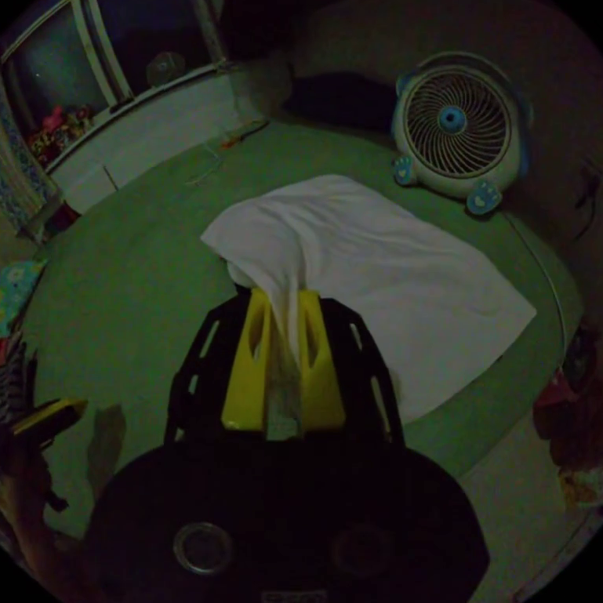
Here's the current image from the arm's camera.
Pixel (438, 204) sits 40.6 cm from the camera.
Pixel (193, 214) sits 55.3 cm from the camera.
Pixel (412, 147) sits 39.7 cm from the camera.
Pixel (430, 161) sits 38.2 cm from the camera.
